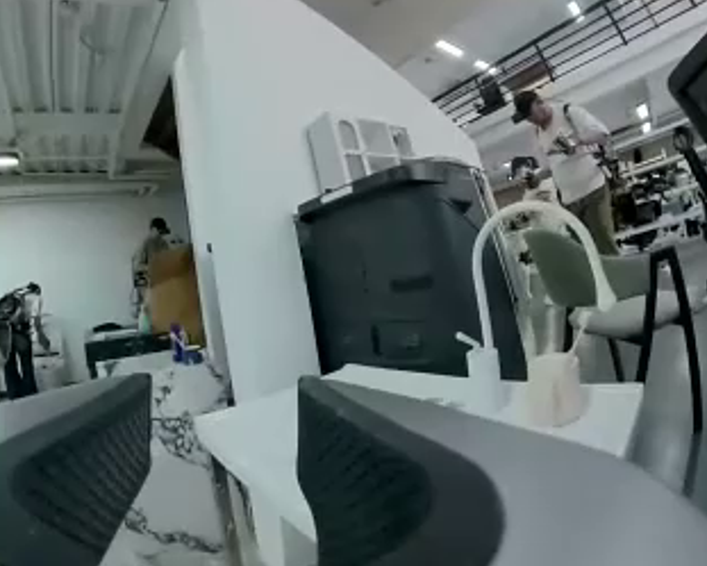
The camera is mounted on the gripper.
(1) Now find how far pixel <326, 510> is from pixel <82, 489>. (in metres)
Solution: 0.068 m
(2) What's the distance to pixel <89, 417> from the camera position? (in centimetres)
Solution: 6.0 cm
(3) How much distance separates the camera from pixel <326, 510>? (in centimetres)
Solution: 9.9 cm
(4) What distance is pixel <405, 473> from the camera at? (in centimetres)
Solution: 7.0 cm
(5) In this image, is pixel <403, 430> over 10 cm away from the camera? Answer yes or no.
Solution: No
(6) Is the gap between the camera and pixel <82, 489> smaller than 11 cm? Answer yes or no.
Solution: Yes
